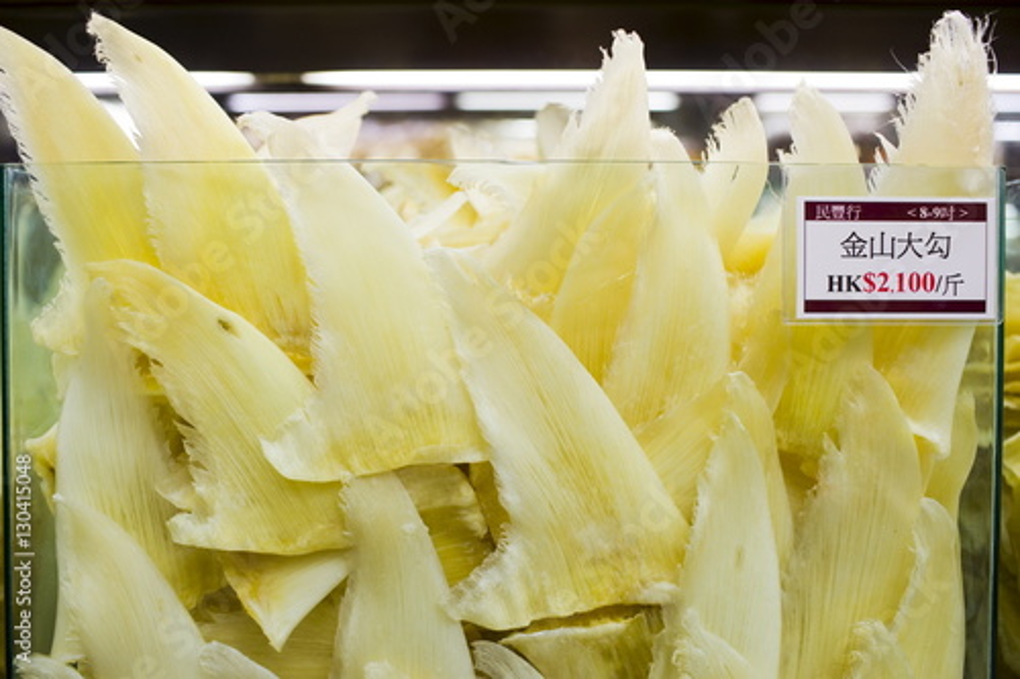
The range from the camera to the pale yellow fin near (553, 472) is ninety-two centimetres.
The actual distance between the pale yellow fin near (553, 472) and the point at (460, 443) is close to five centimetres.
The z-distance from the camera to the price tag is ninety-seven centimetres.
The distance between the camera and the point at (41, 209) comes out to ninety-five centimetres.
